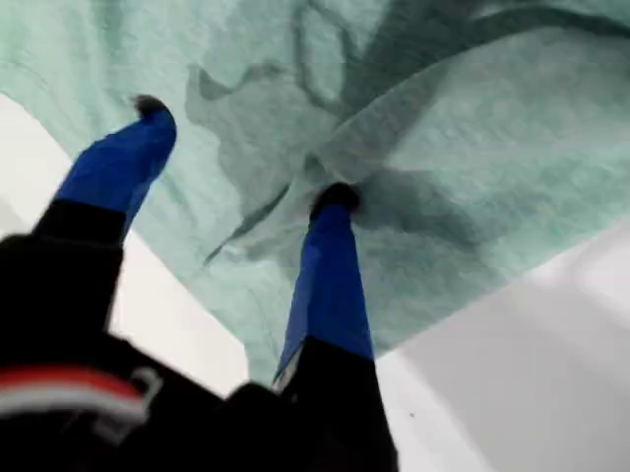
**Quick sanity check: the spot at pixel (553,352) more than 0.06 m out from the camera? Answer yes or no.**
Yes

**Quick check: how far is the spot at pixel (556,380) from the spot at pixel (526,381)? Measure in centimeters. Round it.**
~1 cm

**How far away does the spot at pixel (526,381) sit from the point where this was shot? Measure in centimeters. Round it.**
~16 cm

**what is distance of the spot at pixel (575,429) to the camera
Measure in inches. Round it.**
~6 in

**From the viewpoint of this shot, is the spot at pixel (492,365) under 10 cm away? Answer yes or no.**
No

